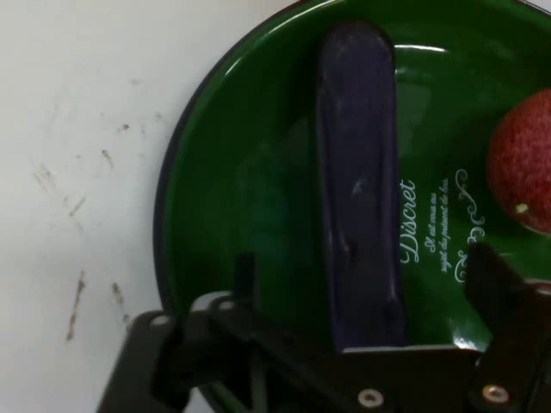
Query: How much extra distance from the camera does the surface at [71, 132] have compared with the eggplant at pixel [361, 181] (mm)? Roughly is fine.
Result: Approx. 32 millimeters
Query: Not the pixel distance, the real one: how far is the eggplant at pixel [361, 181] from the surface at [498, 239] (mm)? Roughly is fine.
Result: Approx. 81 millimeters
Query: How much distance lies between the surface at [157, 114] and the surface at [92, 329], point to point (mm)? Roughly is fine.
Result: Approx. 102 millimeters
